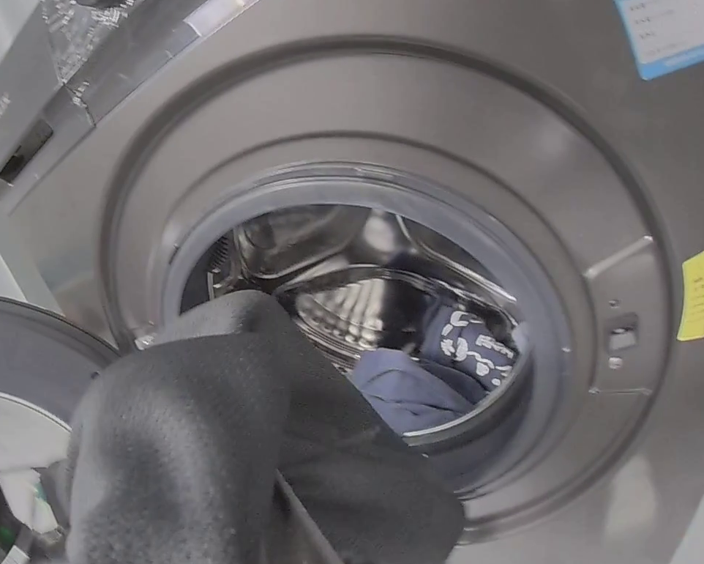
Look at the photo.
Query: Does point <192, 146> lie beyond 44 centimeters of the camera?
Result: No.
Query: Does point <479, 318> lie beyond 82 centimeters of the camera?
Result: No.
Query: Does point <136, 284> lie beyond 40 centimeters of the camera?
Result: No.
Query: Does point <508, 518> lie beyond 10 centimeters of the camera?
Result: Yes.
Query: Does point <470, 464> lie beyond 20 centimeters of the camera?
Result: Yes.
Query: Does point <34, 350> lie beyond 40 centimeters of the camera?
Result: No.
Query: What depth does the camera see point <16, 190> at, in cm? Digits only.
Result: 27.1
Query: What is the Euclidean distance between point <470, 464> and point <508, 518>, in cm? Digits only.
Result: 7.2
